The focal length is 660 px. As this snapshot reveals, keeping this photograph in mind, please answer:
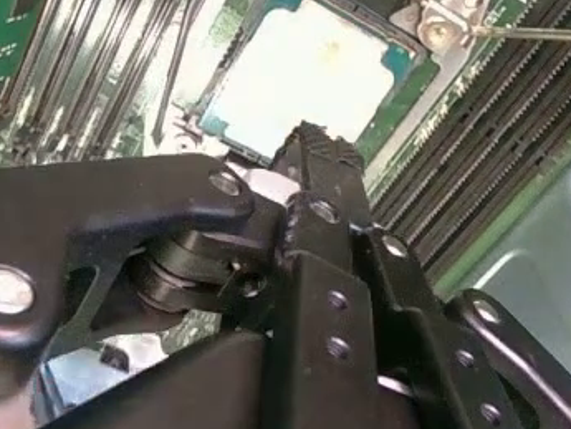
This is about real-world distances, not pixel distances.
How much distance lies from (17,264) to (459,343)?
6.3 centimetres

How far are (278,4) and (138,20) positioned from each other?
0.135ft

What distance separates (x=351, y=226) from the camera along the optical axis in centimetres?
13.2

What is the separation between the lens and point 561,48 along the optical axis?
192 mm

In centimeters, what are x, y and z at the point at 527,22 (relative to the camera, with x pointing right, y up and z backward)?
(7.0, 5.6, -19.0)

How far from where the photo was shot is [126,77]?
198 mm

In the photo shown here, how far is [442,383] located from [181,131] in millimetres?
138

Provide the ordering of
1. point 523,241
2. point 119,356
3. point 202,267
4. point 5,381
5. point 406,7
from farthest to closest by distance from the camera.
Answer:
point 119,356, point 523,241, point 406,7, point 202,267, point 5,381

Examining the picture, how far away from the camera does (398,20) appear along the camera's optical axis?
18.8cm

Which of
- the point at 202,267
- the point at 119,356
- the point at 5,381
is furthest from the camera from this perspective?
the point at 119,356

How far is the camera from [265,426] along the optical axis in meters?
0.070

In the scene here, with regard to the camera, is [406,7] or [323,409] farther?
[406,7]

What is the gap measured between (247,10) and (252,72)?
0.017 m

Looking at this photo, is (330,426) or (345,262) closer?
(330,426)

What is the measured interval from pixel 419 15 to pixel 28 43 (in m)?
0.113

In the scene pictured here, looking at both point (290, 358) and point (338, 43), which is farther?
point (338, 43)

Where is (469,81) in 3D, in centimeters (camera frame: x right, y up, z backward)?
(5.6, 4.0, -20.1)

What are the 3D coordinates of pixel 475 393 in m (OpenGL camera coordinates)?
(0.025, -0.024, -0.088)

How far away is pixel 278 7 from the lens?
0.183 meters

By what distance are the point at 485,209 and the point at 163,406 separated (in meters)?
0.177

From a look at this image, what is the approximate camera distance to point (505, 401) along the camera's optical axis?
90 mm

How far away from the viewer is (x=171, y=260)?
4.20 inches

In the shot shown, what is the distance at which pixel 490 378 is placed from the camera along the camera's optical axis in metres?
0.094
